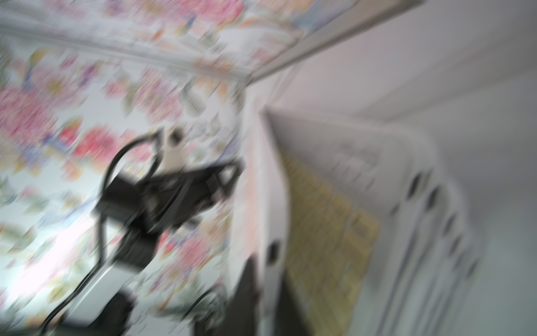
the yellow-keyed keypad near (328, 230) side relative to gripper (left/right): Right.
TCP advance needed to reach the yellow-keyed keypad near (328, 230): 19 millimeters.
